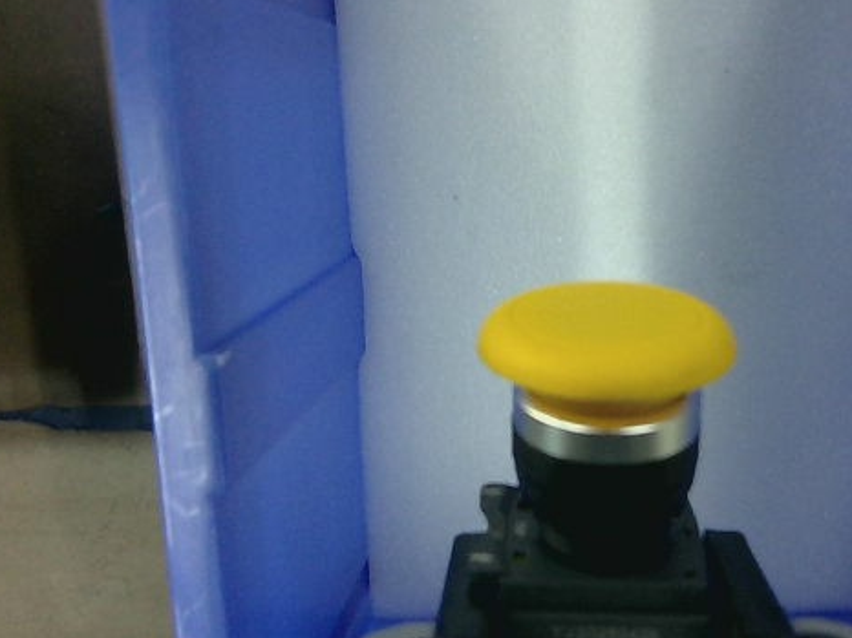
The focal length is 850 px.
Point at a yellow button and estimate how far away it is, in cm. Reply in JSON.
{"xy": [598, 342], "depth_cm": 13.6}
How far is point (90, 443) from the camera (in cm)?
31.0
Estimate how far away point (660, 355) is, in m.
0.135
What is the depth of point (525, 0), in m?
0.256
